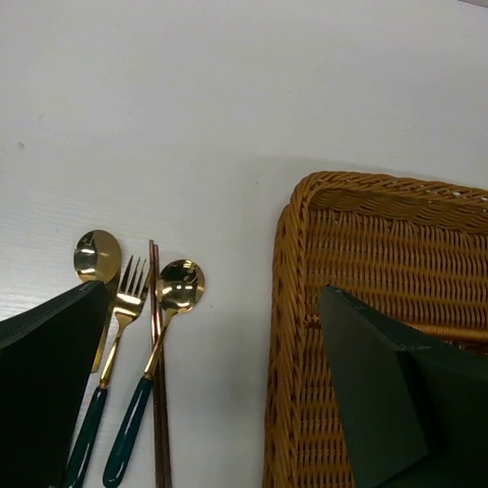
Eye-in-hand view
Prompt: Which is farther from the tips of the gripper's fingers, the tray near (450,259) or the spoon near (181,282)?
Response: The tray.

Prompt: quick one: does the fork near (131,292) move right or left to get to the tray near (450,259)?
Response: Right.

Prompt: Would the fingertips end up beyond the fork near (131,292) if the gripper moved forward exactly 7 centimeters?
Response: No.

